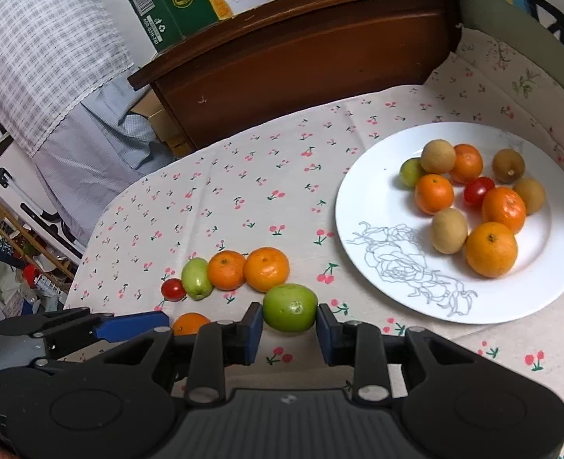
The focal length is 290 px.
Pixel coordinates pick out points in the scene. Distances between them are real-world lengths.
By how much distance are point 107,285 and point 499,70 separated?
496 millimetres

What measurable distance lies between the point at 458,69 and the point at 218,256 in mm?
343

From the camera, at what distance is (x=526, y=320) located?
115mm

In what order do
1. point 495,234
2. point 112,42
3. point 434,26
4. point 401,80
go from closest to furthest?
point 495,234, point 434,26, point 401,80, point 112,42

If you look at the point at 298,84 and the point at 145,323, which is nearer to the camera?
the point at 145,323

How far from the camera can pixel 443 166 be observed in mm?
178

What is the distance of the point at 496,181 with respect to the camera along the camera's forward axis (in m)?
0.18

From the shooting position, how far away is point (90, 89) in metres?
0.48

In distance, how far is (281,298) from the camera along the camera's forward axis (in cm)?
14.1

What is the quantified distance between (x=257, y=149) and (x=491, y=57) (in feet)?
0.98

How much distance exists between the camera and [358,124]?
30.6cm

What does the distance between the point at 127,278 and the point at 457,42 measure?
19.73 inches

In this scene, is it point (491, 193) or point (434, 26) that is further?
point (434, 26)

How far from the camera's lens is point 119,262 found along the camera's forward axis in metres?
0.32

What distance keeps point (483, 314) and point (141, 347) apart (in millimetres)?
160

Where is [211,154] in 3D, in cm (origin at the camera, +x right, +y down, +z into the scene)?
(-9.9, -10.5, 38.7)

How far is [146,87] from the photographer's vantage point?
2.049 ft

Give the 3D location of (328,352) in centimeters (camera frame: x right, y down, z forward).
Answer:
(1.7, 4.5, 9.8)

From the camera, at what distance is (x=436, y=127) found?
0.787ft

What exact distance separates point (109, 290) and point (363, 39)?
433mm

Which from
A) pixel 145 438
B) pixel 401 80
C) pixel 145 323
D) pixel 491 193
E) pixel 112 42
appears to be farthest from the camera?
pixel 112 42

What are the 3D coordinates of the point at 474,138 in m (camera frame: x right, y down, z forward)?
(0.178, -0.087, 0.216)
